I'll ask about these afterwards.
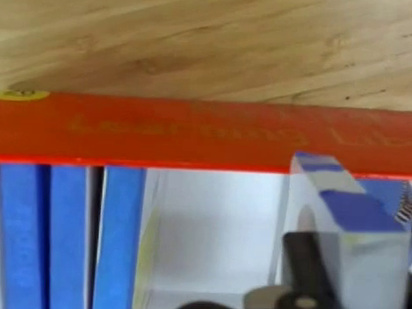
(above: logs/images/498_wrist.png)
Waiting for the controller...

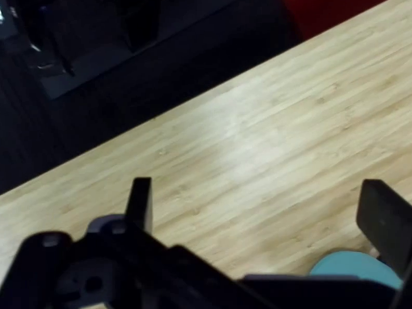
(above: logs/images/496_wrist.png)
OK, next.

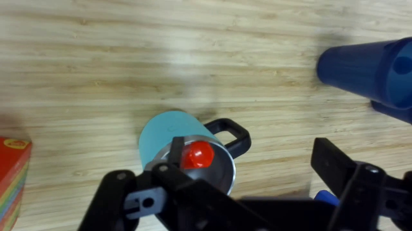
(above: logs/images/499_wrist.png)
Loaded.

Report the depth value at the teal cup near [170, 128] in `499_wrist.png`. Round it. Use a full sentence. The teal cup near [170, 128] in `499_wrist.png` has a depth from the camera of 0.26 meters.
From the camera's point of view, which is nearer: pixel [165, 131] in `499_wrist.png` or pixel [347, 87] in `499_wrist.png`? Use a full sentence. Of pixel [347, 87] in `499_wrist.png` and pixel [165, 131] in `499_wrist.png`, the one nearer the lens is pixel [165, 131] in `499_wrist.png`.
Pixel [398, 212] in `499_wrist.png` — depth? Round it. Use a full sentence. The photo places pixel [398, 212] in `499_wrist.png` at a depth of 0.11 meters.
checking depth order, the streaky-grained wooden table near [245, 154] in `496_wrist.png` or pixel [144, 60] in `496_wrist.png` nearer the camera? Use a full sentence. Of the two, the streaky-grained wooden table near [245, 154] in `496_wrist.png` and pixel [144, 60] in `496_wrist.png`, the one nearest the camera is the streaky-grained wooden table near [245, 154] in `496_wrist.png`.
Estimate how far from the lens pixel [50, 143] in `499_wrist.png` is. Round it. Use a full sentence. In camera coordinates, pixel [50, 143] in `499_wrist.png` has a depth of 0.28 meters.
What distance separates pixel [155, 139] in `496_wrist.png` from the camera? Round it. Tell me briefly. Pixel [155, 139] in `496_wrist.png` is at a depth of 0.37 meters.
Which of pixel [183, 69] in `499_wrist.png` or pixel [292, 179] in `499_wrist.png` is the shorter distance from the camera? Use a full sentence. Between pixel [183, 69] in `499_wrist.png` and pixel [292, 179] in `499_wrist.png`, the lens is nearest to pixel [183, 69] in `499_wrist.png`.
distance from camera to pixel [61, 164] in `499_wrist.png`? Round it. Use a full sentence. The distance between the lens and pixel [61, 164] in `499_wrist.png` is 0.29 meters.
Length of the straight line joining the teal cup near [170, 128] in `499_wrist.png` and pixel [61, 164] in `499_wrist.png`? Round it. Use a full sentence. distance from the teal cup near [170, 128] in `499_wrist.png` to pixel [61, 164] in `499_wrist.png` is roughly 0.15 meters
